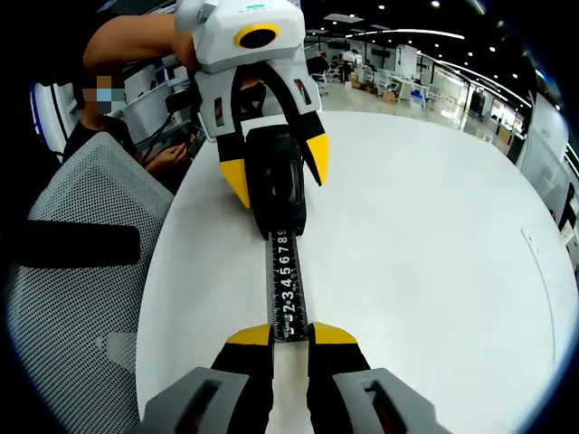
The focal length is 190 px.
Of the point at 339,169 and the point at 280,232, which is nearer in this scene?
the point at 280,232

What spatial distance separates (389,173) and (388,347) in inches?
8.28

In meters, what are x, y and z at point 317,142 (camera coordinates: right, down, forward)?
(0.023, -0.077, 0.156)

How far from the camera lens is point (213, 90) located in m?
0.119

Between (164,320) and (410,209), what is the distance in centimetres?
27.1

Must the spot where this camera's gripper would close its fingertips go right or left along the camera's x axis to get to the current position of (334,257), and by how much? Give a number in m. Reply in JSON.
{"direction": "right", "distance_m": 0.032}

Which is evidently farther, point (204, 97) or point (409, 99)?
point (409, 99)

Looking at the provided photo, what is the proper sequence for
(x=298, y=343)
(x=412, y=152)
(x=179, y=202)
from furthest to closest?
1. (x=412, y=152)
2. (x=179, y=202)
3. (x=298, y=343)

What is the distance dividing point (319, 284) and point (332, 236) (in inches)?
1.88

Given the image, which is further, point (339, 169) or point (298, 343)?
point (339, 169)

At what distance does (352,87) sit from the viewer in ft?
11.725

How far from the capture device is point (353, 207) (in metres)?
0.191

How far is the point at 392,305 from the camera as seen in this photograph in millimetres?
127

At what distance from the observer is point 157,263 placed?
0.166m

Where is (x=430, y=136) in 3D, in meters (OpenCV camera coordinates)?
(0.327, -0.219, 0.324)

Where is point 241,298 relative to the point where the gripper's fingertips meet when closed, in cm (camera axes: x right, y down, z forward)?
(-4.4, -0.7, 1.6)

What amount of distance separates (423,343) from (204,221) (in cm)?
24.2

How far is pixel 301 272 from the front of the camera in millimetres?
153

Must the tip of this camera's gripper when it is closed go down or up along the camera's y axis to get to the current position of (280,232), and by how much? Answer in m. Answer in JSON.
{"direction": "up", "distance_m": 0.059}

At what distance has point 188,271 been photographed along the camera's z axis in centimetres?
15.9

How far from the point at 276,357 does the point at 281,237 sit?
98mm

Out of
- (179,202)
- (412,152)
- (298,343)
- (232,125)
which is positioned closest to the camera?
(298,343)

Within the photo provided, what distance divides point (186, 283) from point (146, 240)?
0.116 m

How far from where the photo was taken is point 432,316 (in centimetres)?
11.3

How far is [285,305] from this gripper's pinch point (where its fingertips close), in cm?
1.3

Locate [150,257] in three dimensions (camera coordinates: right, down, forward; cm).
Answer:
(-18.4, 3.6, 20.0)

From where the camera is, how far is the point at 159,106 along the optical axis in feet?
2.525
